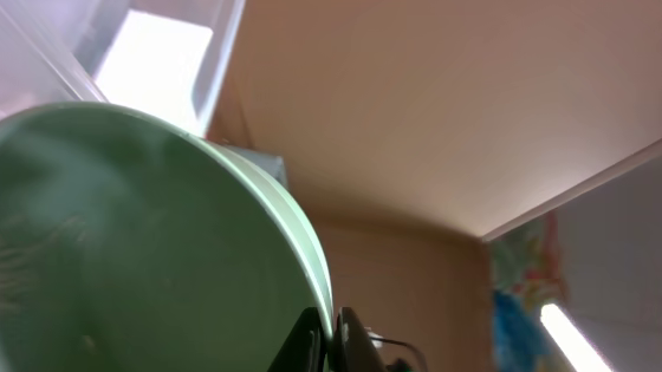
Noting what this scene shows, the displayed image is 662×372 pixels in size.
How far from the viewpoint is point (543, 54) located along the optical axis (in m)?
0.526

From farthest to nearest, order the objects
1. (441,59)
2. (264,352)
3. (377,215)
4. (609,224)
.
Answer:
(609,224) > (377,215) > (441,59) > (264,352)

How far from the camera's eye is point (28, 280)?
12.4cm

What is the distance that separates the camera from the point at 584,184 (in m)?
0.716

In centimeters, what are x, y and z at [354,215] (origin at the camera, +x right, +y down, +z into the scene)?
(6.6, 8.5, 110.3)

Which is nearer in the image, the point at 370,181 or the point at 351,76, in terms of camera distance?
the point at 351,76

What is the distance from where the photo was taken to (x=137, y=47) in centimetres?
25.6

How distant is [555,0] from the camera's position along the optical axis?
1.484 feet

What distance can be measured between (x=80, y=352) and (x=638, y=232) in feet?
5.692

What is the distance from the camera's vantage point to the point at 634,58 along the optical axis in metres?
0.511

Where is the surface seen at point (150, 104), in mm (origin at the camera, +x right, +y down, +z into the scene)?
(-112, -51, 238)

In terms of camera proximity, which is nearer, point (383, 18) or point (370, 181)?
point (383, 18)

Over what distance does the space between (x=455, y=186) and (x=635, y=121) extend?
13.41 inches

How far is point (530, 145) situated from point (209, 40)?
64.1 centimetres

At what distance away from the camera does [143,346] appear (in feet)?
0.450

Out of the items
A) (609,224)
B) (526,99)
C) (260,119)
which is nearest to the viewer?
(526,99)

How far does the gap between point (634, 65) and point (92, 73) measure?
639mm

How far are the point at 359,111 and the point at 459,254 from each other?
0.493 meters

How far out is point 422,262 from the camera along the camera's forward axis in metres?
0.966

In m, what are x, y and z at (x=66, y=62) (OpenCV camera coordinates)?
(-0.171, -0.080, 0.247)

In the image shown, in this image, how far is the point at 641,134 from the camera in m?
0.641

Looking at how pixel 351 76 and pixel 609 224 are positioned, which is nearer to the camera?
pixel 351 76

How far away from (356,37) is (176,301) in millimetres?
490
